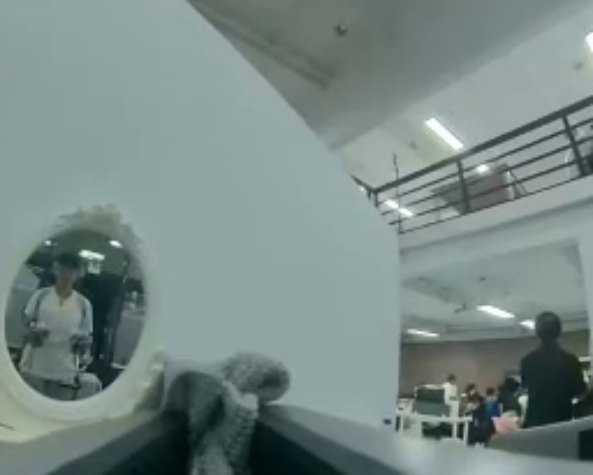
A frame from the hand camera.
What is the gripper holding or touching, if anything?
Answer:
The gripper appears to be holding a grey fuzzy cloth.
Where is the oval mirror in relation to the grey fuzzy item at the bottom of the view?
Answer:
The oval mirror is to the left of the grey fuzzy item.
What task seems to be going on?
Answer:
Possibly wiping a mirror with a cloth
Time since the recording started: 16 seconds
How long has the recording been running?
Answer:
16 seconds
What's the z-distance of pixel (262, 22) from the camera in m?
Answer:
That's 4.50 m.
Which is more close to camera, the cloth at (216, 466) or pixel (172, 283)?
Answer:
It's the cloth at (216, 466).
Along the viewing direction, how far away is pixel (427, 399) in m?
Answer:
It's about 6.87 m away.
